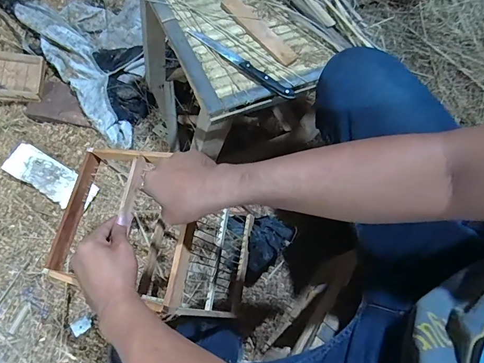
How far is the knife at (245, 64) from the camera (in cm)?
63.6
